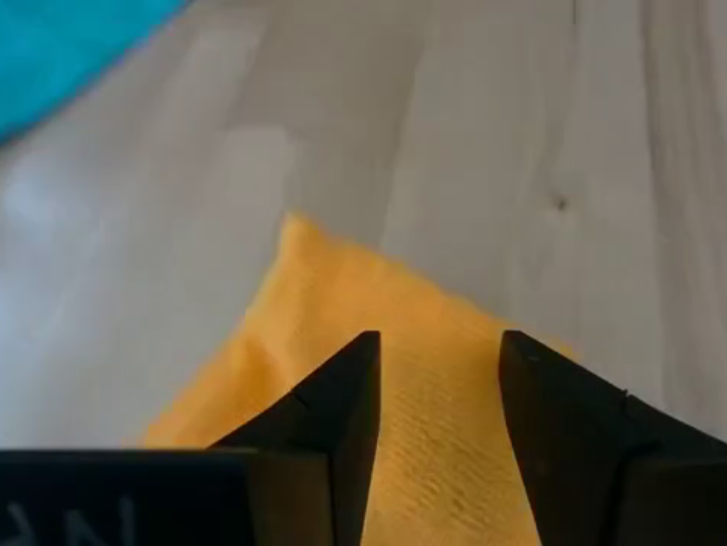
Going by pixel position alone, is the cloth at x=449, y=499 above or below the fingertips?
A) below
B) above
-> A
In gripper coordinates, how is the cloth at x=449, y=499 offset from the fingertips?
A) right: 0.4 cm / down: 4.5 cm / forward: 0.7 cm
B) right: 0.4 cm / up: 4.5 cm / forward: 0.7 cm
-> A
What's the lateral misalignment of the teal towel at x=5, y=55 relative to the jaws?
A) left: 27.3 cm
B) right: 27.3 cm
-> A
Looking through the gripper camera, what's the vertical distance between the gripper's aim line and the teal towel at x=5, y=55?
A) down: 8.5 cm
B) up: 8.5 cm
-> B
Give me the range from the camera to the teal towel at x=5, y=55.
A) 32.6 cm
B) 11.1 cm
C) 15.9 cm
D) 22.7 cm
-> A
